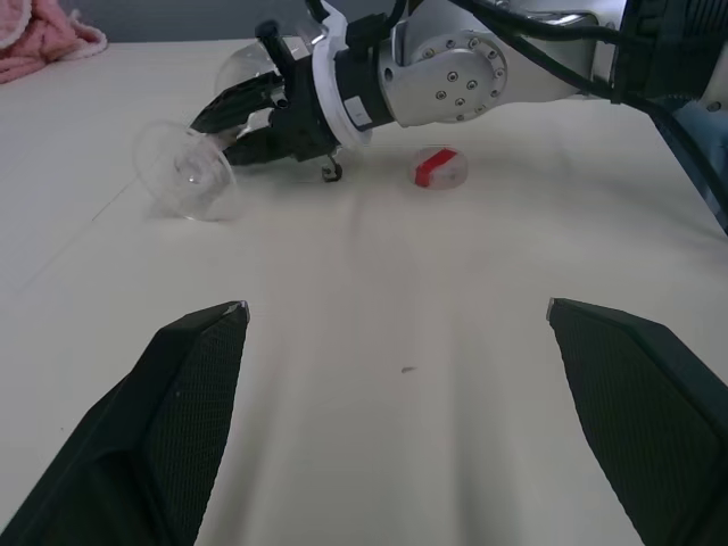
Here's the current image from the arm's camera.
the red cap real width (cm): 4
